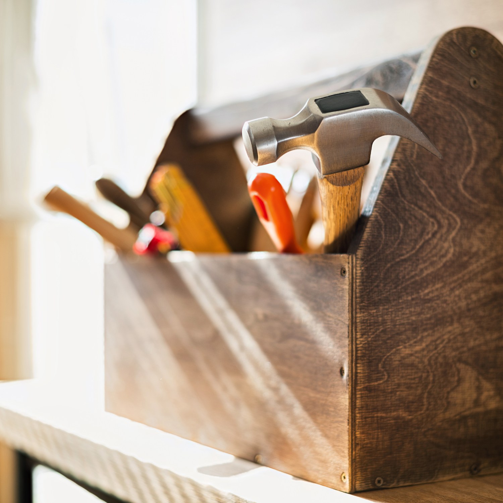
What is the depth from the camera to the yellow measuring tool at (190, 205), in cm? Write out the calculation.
Edges: (159, 166), (209, 253)
True size parallel to the image plane ≈ 12.7 cm
Size in the image = √((209 - 159)² + (253 - 166)²) = 100 px
Focal length ≈ 530 px
Depth = focal length × true size / size in the image = 530 × 12.7 / 100 = 67.3 cm
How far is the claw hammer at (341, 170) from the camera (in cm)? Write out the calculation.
Edges: (247, 155), (441, 155)
True size parallel to the image plane ≈ 14.1 cm
Size in the image = 441 - 247 = 194 px
Depth = focal length × true size / size in the image = 530 × 14.1 / 194 = 38.5 cm
